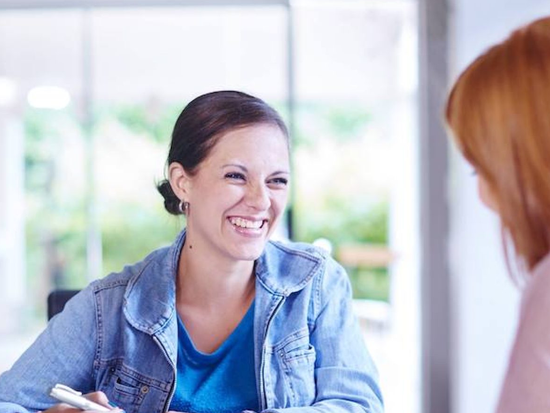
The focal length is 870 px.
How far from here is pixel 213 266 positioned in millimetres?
1623

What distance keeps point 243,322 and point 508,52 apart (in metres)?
0.85

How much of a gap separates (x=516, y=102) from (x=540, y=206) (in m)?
0.10

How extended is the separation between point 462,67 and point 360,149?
58.6 inches

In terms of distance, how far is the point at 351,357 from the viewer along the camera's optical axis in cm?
155

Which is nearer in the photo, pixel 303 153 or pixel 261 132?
pixel 261 132

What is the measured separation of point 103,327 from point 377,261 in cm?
431

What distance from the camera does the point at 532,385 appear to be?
0.72 metres

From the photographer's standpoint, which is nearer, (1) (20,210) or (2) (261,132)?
(2) (261,132)

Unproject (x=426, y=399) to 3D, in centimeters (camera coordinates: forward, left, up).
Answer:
(424, -74, -94)

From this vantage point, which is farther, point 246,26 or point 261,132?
point 246,26

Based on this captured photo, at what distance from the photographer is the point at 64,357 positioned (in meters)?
1.44

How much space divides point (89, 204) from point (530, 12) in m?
2.61

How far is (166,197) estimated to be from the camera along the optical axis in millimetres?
1780

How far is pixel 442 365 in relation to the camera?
4228mm

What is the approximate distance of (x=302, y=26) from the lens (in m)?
4.70

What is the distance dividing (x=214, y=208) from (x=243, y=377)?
0.32 m

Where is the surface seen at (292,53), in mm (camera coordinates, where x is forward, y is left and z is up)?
(4683, -92, 812)

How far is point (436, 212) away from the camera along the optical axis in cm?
423

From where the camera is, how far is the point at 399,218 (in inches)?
218

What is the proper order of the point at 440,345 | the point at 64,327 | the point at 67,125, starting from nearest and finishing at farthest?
the point at 64,327 < the point at 440,345 < the point at 67,125

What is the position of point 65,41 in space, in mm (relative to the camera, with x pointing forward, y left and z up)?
(4805, 1150, 905)

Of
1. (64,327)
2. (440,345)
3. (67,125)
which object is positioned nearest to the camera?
(64,327)
